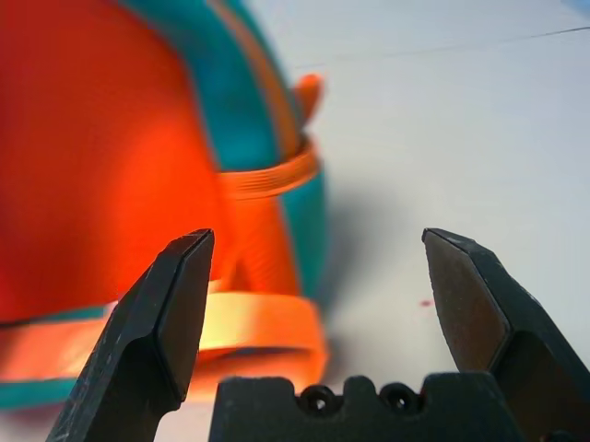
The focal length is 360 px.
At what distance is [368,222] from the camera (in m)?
0.30

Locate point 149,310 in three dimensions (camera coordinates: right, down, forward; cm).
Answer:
(-3.4, 2.2, 8.8)

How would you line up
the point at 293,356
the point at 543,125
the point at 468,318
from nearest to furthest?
1. the point at 468,318
2. the point at 293,356
3. the point at 543,125

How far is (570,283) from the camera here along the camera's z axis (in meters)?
0.23

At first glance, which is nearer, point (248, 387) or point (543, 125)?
point (248, 387)

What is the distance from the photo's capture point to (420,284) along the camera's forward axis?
0.817 feet

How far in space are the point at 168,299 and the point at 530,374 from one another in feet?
0.28

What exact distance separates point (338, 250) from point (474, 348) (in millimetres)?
195

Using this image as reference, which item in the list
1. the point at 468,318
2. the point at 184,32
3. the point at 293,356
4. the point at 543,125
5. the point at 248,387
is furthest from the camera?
the point at 543,125

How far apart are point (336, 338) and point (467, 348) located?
148mm

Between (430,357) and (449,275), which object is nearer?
(449,275)

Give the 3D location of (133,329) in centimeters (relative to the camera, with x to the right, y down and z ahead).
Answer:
(-3.6, 2.5, 8.3)

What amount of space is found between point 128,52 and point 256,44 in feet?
0.17

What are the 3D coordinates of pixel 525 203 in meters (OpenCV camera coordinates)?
(0.185, -0.014, 0.281)

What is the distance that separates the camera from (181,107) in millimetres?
157

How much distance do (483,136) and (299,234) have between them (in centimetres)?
25.7

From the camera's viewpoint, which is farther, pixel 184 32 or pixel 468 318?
pixel 184 32

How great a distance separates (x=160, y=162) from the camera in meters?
0.17

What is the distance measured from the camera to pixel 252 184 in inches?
6.82

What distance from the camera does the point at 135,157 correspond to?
0.17 meters

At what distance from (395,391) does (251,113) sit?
0.416ft

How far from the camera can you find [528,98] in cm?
38.0

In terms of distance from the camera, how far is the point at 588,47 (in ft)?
1.41
